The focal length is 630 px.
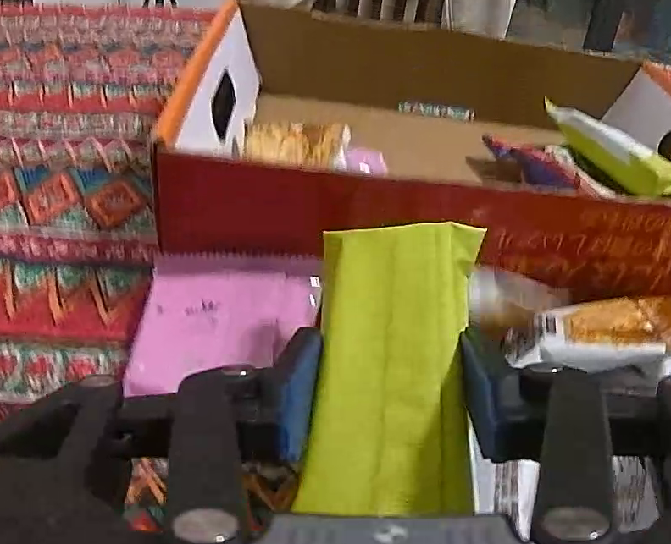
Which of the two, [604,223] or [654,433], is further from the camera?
[604,223]

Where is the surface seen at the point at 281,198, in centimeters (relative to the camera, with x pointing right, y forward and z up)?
(-2.2, 25.6, 3.0)

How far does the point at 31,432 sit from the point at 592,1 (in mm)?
2432

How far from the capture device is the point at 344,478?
4.93 inches

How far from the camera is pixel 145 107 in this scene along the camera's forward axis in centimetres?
41.7

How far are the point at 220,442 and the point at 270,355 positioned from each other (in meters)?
0.146

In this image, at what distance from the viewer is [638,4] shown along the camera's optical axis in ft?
6.797

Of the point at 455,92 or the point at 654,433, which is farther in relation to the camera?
the point at 455,92

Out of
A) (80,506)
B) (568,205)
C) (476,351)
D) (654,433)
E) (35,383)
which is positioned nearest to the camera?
(80,506)

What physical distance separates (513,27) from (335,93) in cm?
209.3

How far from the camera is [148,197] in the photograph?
0.337 meters

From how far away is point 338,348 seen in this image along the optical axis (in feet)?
0.485

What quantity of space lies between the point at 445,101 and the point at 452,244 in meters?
0.328

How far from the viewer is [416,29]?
0.432 meters

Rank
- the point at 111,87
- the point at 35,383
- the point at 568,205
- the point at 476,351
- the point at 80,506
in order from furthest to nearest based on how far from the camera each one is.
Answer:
1. the point at 111,87
2. the point at 568,205
3. the point at 35,383
4. the point at 476,351
5. the point at 80,506

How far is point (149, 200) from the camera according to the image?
0.335 metres

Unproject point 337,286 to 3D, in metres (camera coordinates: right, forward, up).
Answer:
(0.000, 0.161, -0.004)

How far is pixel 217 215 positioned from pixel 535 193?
0.436 feet

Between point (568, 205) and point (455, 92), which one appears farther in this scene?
point (455, 92)

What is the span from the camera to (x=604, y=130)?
1.150 ft

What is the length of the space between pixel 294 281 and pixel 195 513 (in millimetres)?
199

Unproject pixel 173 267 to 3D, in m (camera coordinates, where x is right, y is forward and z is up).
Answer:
(-0.069, 0.266, 0.001)

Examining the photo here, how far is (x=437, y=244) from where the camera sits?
16.6 cm
